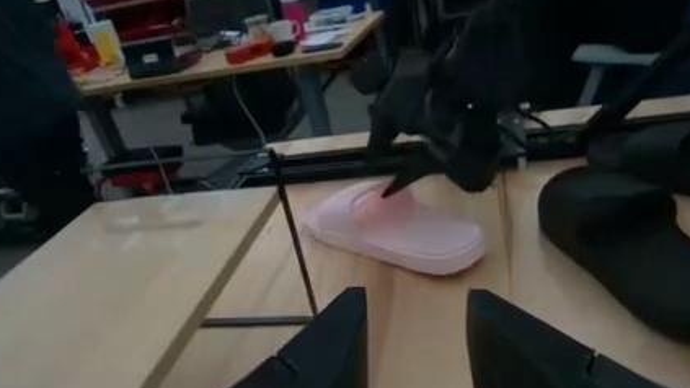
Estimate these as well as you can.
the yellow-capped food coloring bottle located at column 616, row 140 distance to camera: no yellow-capped food coloring bottle visible
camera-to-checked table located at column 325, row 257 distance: not in frame
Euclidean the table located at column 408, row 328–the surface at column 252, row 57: 1.9 m
